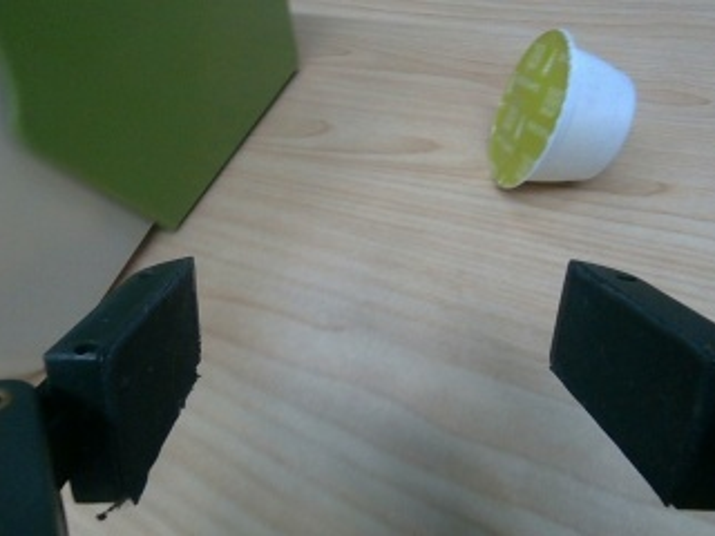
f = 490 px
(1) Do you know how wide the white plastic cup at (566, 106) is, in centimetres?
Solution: 4.5 cm
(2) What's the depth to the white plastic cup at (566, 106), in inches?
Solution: 5.8 in
